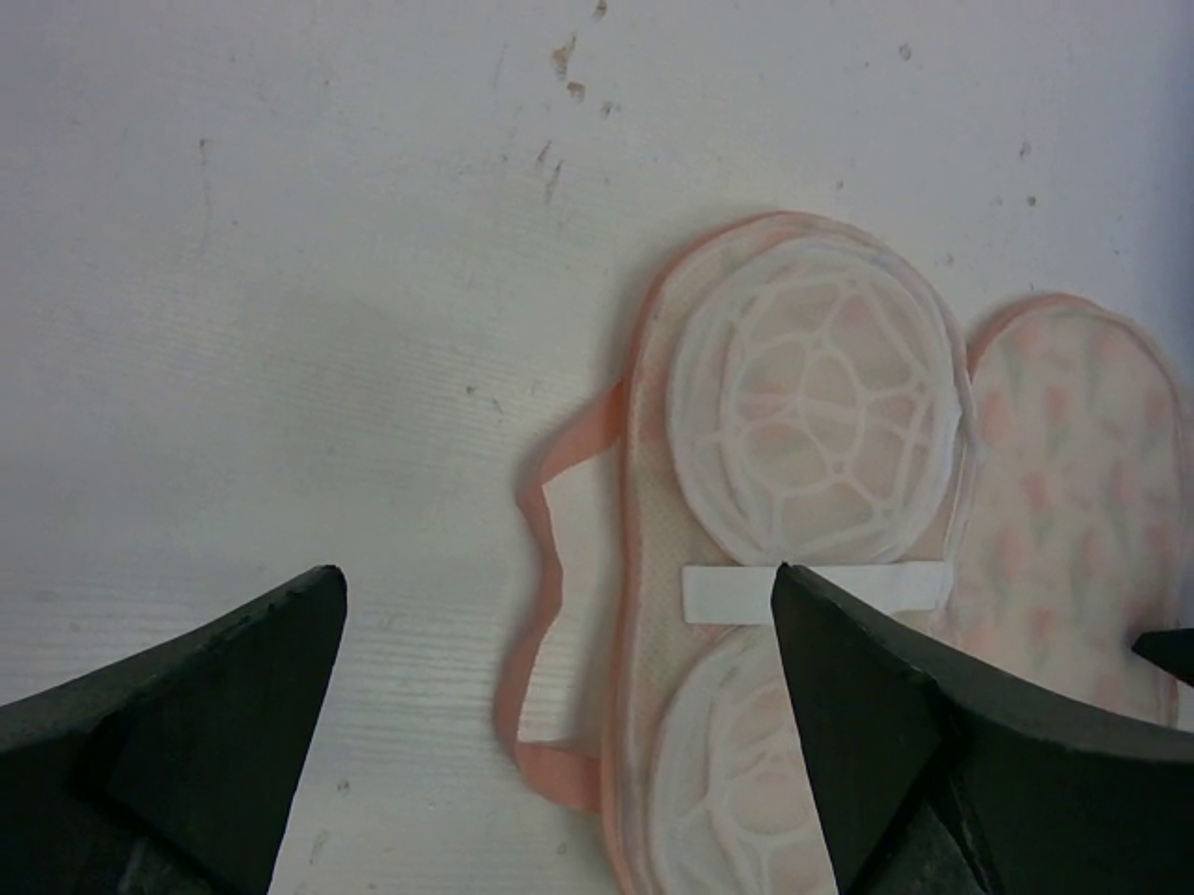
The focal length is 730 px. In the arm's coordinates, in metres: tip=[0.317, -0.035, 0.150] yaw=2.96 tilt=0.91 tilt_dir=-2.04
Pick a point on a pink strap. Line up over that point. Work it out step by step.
Pink strap: at (530, 500)
Spot straight below the gripper: (460, 521)
Gap right in the picture ≈ 0.027 m
Gap up in the picture ≈ 0.007 m
Picture right, in the arm's axes = (cos(yaw), sin(yaw)) = (cos(2.96), sin(2.96)) = (-0.984, 0.181)
Picture up, in the arm's axes = (-sin(yaw), cos(yaw)) = (-0.181, -0.984)
Move = gap right * picture right + gap up * picture up = 0.027 * (-0.984, 0.181) + 0.007 * (-0.181, -0.984) = (-0.028, -0.002) m
Target = tip + move = (0.317, -0.035) + (-0.028, -0.002) = (0.289, -0.037) m
Length of the move = sqrt((-0.028)^2 + (-0.002)^2) = 0.028 m
Lined up to begin with (within 0.02 m)? 0.028 >= 0.02, so no
